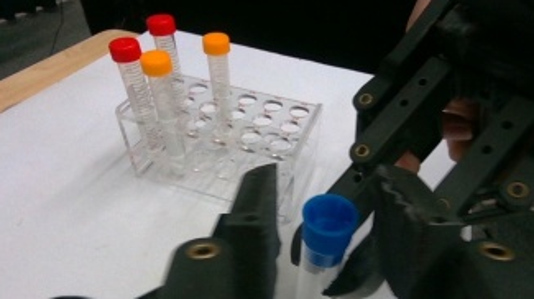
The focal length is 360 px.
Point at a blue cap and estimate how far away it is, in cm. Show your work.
Position in the image: (327, 225)
Endpoints: (325, 269), (332, 194)
Size in pixels = √((332 - 325)² + (269 - 194)²) = 75 px
True size ≈ 2.3 cm
Distance from the camera = focal length · true size / size in pixels = 360 · 2.3 / 75 = 11.0 cm
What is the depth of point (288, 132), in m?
0.287
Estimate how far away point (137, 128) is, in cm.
30.0
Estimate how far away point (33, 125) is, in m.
0.381
